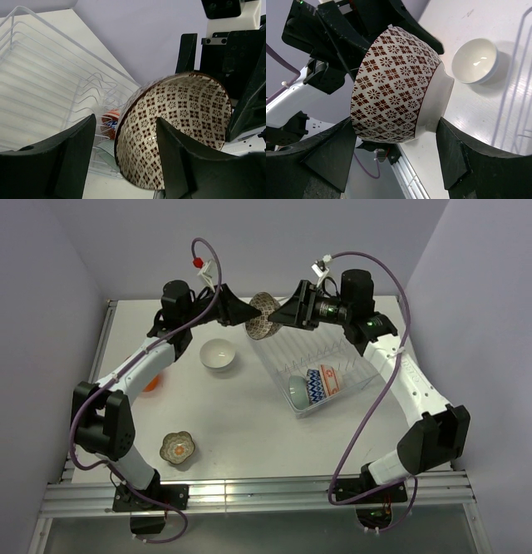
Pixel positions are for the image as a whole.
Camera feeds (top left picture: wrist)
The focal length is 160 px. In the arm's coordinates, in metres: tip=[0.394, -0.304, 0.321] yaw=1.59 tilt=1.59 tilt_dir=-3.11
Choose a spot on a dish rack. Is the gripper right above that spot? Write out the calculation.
Dish rack: pixel (62, 83)
Going straight down, the gripper lands at: (30, 182)
Gap right in the image ≈ -0.019 m, after correcting for the viewing angle (in raw pixels, the point is right of the landing spot)
Gap up in the image ≈ 0.269 m
Image right, in the arm's axes = (cos(yaw), sin(yaw)) = (cos(1.59), sin(1.59)) = (-0.019, 1.000)
Image up, in the arm's axes = (-sin(yaw), cos(yaw)) = (-1.000, -0.019)
Move = gap right · image right + gap up · image up = -0.019 · (-0.019, 1.000) + 0.269 · (-1.000, -0.019) = (-0.269, -0.024) m
New position = tip + move = (0.394, -0.304) + (-0.269, -0.024) = (0.125, -0.328) m
Length of the move = √((-0.269)² + (-0.024)²) = 0.270 m
Lined up (within 0.02 m)? 0.270 ≥ 0.02, so no
